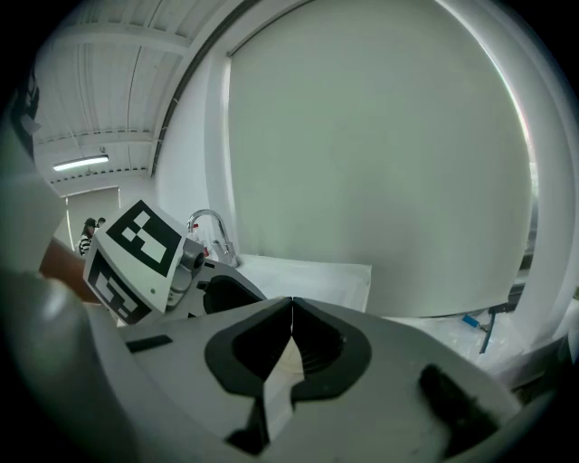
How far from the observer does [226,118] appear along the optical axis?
2.454ft

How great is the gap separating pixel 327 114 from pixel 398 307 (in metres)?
0.862

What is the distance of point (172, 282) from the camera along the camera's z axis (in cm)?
8.9

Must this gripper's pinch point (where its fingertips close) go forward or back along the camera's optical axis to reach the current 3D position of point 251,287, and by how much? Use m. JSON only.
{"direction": "forward", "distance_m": 0.073}

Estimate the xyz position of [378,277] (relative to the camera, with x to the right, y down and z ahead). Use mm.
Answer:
(353, 192, 479)

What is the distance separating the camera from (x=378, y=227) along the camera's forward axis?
17.77 inches

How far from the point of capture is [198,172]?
2.413 feet

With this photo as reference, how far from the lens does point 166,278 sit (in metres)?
0.076

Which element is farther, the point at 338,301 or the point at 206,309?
the point at 338,301

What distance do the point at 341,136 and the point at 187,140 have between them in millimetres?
1123

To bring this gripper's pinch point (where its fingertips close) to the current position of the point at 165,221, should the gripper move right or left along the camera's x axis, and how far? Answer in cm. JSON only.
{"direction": "left", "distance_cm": 10.8}

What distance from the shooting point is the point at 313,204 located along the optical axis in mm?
563

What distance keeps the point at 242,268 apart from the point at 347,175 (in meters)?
0.539

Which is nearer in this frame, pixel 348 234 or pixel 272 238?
pixel 348 234

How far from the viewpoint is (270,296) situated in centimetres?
34.4

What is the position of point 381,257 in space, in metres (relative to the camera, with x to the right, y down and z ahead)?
(0.347, 0.106, 0.465)

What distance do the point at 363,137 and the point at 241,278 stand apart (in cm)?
57.1

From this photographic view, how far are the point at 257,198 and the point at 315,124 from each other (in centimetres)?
45.7

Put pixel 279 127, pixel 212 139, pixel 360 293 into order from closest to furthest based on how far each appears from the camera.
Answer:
pixel 360 293, pixel 279 127, pixel 212 139

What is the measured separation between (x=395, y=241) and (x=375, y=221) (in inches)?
4.29

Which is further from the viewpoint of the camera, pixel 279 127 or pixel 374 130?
pixel 279 127

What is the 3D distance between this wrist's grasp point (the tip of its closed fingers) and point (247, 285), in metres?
0.090

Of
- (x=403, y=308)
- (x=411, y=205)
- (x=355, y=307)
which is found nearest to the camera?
(x=355, y=307)

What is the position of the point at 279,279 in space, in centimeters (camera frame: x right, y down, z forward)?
(-3.7, 15.7, 40.9)

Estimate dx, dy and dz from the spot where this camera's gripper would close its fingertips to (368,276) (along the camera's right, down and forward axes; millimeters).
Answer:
(188, 56, 178)

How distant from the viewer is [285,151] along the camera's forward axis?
22.86 inches

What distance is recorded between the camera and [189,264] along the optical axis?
0.109m
